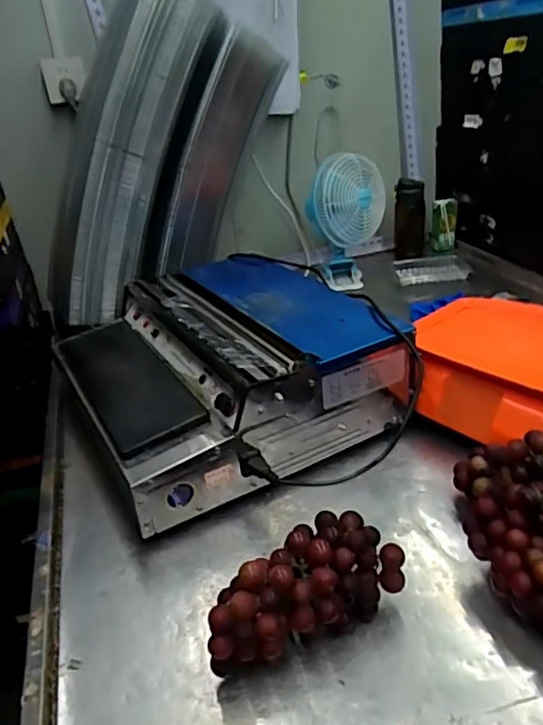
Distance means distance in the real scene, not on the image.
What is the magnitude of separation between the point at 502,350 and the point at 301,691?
0.593 meters

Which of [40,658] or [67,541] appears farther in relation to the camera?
[67,541]

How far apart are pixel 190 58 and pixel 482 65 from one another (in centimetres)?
74.7

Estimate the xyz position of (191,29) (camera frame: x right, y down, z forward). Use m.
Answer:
(-0.144, -0.596, 1.037)

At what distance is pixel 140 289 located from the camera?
1.180 metres

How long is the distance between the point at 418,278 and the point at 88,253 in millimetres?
829

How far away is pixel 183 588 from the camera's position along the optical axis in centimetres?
68.5

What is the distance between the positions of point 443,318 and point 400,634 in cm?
56.1

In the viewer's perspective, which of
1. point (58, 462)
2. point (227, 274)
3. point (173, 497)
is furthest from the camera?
point (227, 274)

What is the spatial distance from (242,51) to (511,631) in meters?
1.055

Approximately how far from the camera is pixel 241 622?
550 mm

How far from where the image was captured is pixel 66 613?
26.47 inches

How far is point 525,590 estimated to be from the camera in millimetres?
559

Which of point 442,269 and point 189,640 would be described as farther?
point 442,269

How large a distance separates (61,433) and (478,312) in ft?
2.507

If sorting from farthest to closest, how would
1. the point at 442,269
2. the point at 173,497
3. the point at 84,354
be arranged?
the point at 442,269 → the point at 84,354 → the point at 173,497

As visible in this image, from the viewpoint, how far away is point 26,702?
556 mm

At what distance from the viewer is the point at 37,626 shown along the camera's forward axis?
0.628 m

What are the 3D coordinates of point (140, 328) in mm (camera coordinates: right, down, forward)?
(-251, -65, 1112)

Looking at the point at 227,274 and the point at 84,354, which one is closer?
the point at 84,354

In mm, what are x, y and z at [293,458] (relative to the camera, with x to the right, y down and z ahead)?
(32, 138, 834)

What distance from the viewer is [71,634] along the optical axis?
64.3 centimetres

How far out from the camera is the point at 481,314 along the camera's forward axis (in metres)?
0.989
